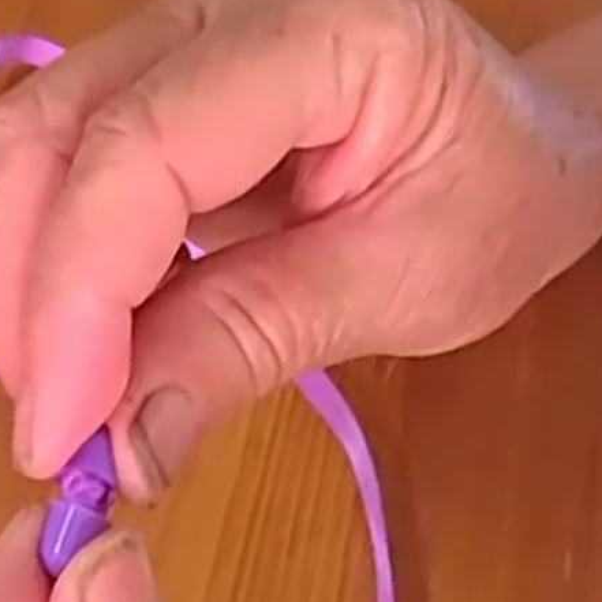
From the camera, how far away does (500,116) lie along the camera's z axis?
0.560ft

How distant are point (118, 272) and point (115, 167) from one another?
14 mm

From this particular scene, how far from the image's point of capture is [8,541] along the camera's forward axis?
0.454 ft

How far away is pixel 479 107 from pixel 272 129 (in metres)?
0.036

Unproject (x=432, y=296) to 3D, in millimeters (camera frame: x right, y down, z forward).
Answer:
(19, -1, 168)

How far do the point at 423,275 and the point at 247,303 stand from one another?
2.7 cm

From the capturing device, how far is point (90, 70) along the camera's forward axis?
15.5 cm

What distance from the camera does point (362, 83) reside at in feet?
0.509

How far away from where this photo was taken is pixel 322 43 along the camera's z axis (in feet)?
0.493

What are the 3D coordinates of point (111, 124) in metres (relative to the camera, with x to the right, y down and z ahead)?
(-0.025, -0.023, 0.141)

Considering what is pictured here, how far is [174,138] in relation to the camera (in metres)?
0.140

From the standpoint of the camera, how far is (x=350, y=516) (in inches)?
10.25

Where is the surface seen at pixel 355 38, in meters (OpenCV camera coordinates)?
(0.008, -0.037, 0.153)

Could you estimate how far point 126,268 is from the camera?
139mm

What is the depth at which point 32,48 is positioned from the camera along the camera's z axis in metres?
0.285
